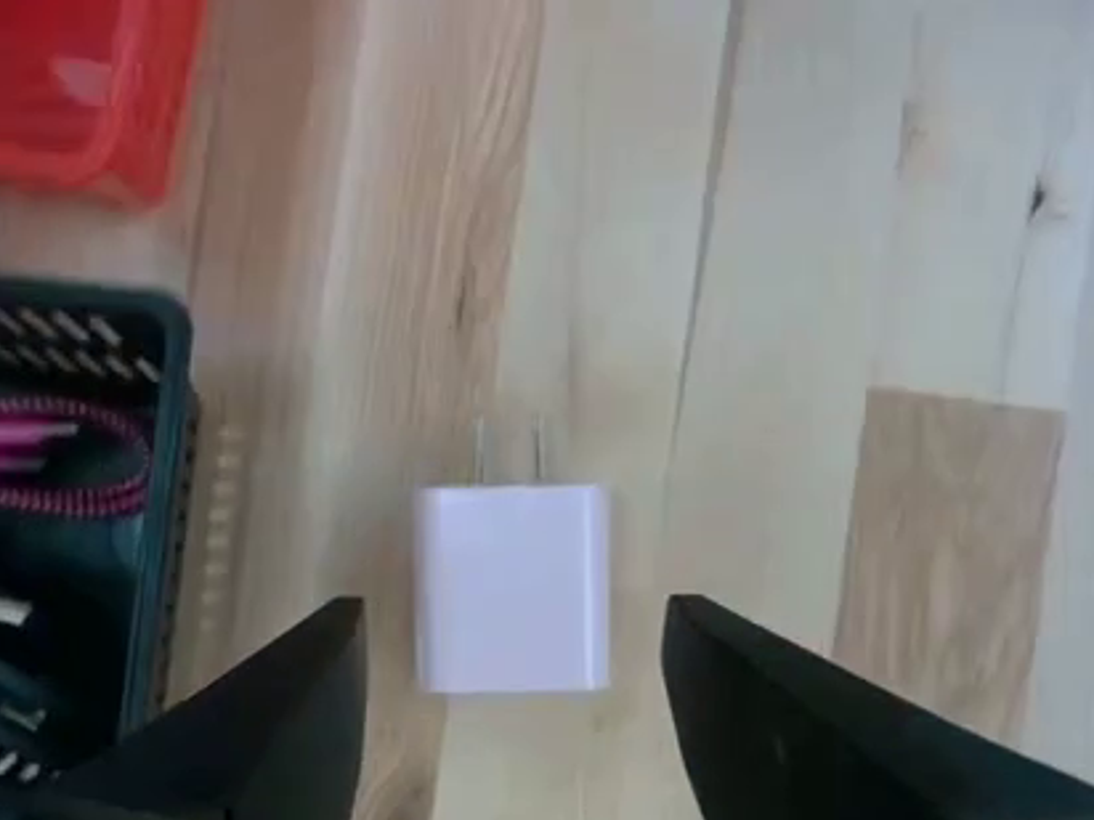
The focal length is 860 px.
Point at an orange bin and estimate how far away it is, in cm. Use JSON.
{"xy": [25, 91], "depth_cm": 20.7}
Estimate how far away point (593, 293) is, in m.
0.204
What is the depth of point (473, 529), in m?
0.176
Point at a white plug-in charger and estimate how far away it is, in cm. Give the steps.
Pixel: (513, 566)
Edge pixels: (513, 486), (513, 691)
Apparent size = 691 - 486 = 205 px
Real size ≈ 4.2 cm
Distance = focal length · real size / apparent size = 860 · 4.2 / 205 = 17.6 cm
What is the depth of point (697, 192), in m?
0.203
